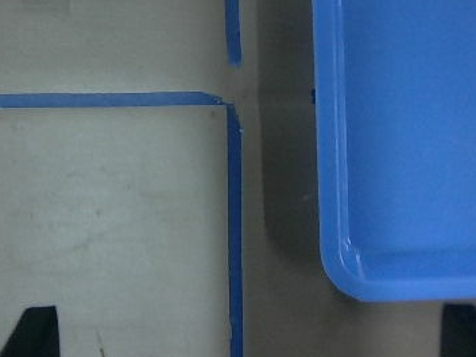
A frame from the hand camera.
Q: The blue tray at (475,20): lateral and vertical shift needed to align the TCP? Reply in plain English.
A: Approximately 176 mm to the right and 72 mm up.
